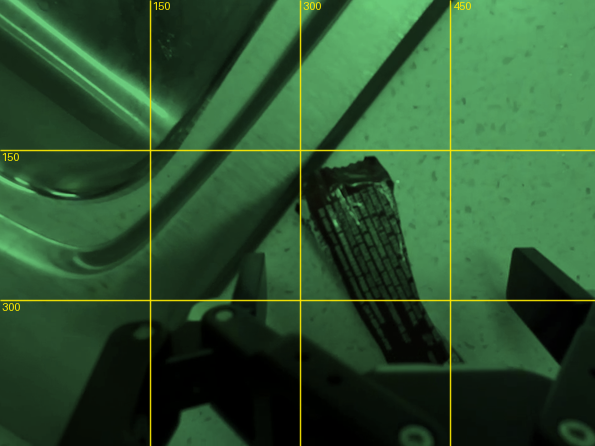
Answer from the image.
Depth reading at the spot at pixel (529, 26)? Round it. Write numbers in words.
six inches
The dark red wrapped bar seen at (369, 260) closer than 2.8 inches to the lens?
no
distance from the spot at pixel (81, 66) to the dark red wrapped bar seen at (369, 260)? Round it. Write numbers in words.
eight inches
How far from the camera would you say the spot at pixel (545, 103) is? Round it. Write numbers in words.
six inches
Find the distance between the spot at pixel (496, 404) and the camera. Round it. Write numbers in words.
three inches
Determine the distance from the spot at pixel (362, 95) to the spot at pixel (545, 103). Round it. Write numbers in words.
three inches
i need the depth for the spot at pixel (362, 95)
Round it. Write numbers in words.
seven inches
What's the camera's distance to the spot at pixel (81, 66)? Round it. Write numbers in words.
eleven inches
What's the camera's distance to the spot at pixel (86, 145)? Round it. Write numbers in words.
ten inches
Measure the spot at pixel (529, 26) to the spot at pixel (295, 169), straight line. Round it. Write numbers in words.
four inches
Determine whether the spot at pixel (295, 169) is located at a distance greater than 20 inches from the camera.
no
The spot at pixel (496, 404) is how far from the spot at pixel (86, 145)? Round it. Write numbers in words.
nine inches
